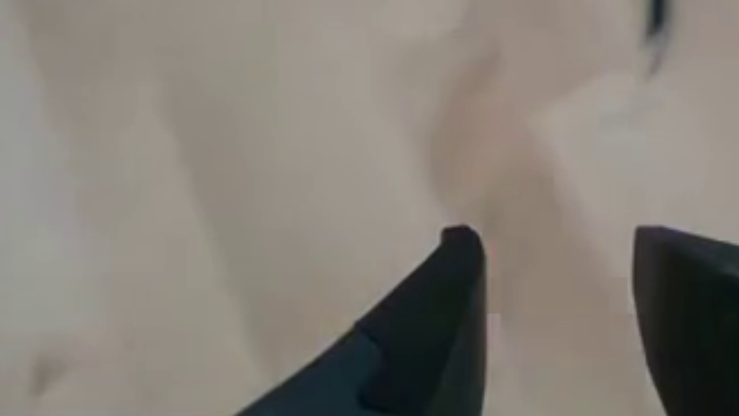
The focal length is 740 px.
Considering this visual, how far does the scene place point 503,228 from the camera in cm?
28.7

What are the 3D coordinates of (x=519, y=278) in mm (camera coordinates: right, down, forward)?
(58, 27, 283)

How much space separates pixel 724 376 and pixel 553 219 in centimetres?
21.1

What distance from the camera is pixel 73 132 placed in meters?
0.353

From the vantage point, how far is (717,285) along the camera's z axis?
76 mm

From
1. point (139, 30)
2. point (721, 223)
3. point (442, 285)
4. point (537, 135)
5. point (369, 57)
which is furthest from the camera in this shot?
point (139, 30)

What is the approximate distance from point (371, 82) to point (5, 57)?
0.178m

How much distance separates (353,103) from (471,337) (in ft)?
0.785

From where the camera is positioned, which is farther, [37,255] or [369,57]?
[37,255]

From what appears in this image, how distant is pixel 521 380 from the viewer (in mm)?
279

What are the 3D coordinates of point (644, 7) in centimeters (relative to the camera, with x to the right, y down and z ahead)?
(11.0, -8.0, 27.6)

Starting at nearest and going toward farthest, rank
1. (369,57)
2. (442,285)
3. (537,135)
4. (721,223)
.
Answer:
(442,285) < (721,223) < (537,135) < (369,57)

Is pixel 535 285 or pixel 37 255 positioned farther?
pixel 37 255

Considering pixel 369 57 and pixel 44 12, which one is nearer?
pixel 369 57

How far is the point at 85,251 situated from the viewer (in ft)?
1.129

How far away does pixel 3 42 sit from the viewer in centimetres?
37.0

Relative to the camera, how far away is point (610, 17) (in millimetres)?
281

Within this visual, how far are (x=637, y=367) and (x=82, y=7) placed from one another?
0.291 metres

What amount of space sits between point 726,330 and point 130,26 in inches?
12.86

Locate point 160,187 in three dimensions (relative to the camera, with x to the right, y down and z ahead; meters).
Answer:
(-0.087, -0.010, 0.336)

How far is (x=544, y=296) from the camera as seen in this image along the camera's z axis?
0.279 meters

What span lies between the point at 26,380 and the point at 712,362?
12.92 inches

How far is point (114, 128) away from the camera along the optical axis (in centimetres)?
34.7
